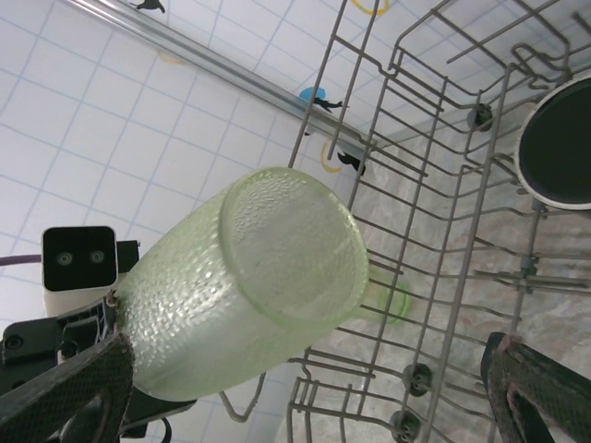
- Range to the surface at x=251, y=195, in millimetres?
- roughly 119 millimetres
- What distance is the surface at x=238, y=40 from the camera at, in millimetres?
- roughly 597 millimetres
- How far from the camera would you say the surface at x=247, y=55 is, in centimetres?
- roughly 63.3 centimetres
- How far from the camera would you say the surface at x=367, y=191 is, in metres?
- roughly 0.705 metres
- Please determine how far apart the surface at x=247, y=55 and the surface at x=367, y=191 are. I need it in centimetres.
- roughly 33.0 centimetres
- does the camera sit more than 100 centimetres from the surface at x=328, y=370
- no
